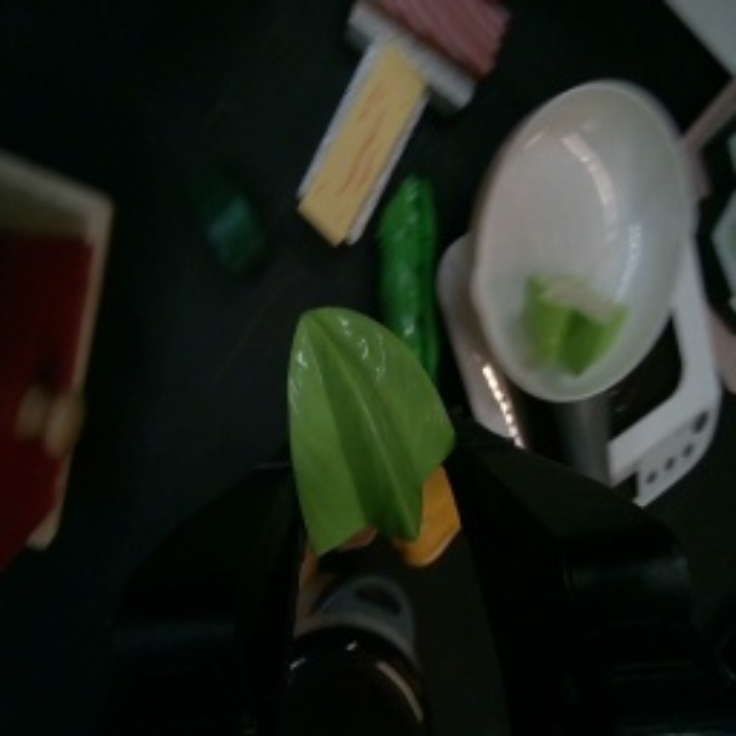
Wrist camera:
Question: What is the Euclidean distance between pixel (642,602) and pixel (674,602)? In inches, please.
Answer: 0.2 in

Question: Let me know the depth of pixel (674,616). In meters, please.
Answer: 0.072 m

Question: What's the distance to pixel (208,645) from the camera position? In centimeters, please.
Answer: 6.9 cm

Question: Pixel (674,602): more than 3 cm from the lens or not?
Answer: Yes

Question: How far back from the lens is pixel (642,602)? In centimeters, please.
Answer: 7.2 cm

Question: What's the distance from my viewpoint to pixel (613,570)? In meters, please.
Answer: 0.072 m

